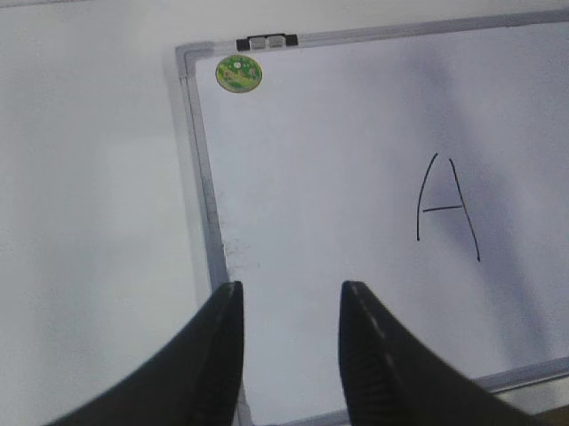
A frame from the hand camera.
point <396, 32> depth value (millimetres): 571
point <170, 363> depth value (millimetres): 78
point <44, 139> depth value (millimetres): 474
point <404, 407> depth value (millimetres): 66
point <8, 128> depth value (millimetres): 475
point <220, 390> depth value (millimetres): 84
